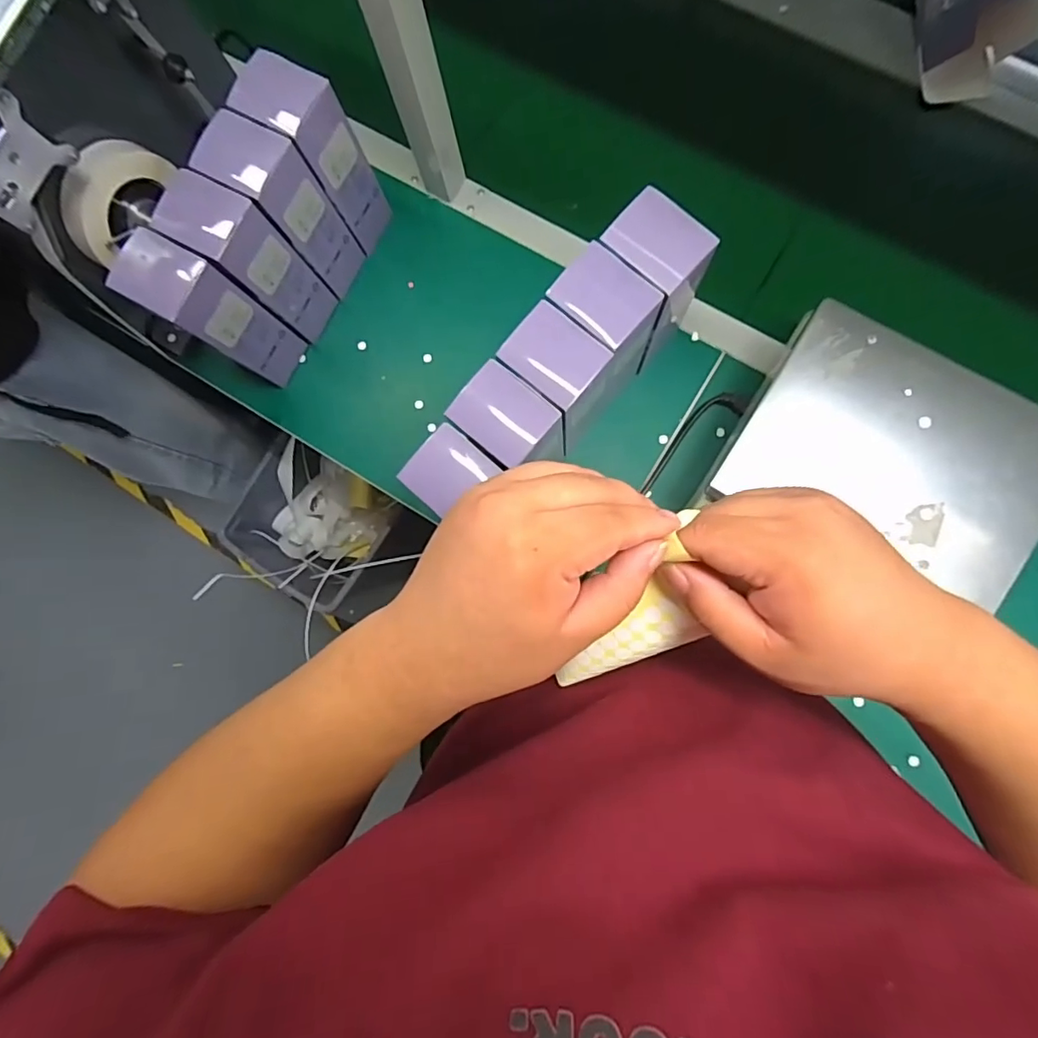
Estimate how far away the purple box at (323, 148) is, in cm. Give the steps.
Edges: (243, 64), (389, 219)
Physical span ≈ 23.7 cm
Span in the image = sqrt((389 - 243)^2 + (219 - 64)^2) = 213 px
Focal length ≈ 550 px
Distance from the camera = focal length * physical span / span in the image = 550 * 23.7 / 213 = 61.2 cm
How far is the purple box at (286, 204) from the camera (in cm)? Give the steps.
Edges: (206, 127), (363, 263)
Physical span ≈ 23.0 cm
Span in the image = sqrt((363 - 206)^2 + (263 - 127)^2) = 208 px
Distance from the camera = focal length * physical span / span in the image = 550 * 23.0 / 208 = 60.8 cm
